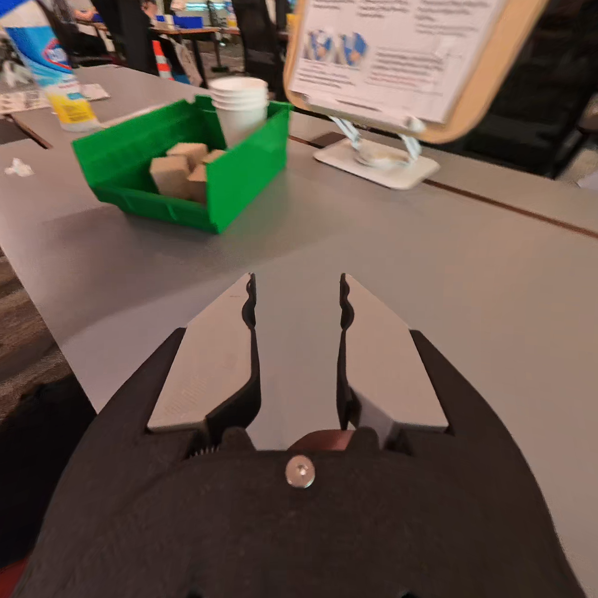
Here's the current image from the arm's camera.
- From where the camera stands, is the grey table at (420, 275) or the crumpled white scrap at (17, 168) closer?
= grey table
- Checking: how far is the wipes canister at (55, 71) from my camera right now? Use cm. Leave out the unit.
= 58
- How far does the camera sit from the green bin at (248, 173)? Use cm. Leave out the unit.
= 38
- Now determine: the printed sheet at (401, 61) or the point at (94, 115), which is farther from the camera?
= point at (94, 115)
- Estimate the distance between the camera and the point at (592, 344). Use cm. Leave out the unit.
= 25
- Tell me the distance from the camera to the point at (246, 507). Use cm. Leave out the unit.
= 4
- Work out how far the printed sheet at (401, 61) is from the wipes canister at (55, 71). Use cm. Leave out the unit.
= 76
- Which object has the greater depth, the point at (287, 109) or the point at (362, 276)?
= point at (287, 109)
